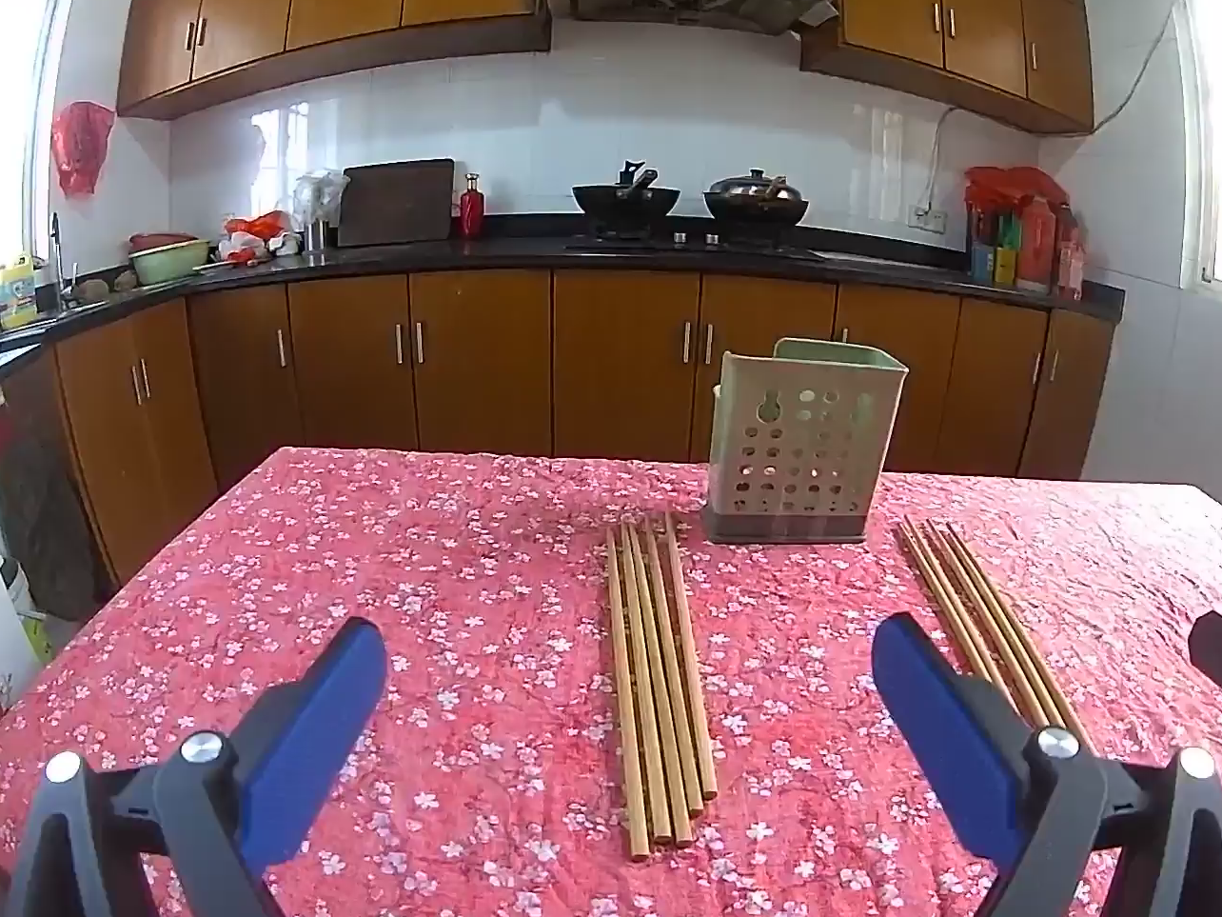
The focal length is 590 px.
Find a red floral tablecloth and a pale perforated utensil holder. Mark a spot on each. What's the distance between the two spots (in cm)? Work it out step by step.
Red floral tablecloth: pixel (350, 564), depth ~ 37.9 cm
Pale perforated utensil holder: pixel (798, 449), depth ~ 41.0 cm
Gap across the image ~ 33.0 cm
Depth gap = 41.0 - 37.9 = 3.1 cm
Distance = sqrt(gap across the image**2 + depth gap**2) = sqrt(33.0**2 + 3.1**2) = 33.1 cm
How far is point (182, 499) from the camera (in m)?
1.401
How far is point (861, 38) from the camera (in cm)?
135.6
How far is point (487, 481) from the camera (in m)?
0.510
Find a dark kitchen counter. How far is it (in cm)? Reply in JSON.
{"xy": [483, 254], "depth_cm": 142.1}
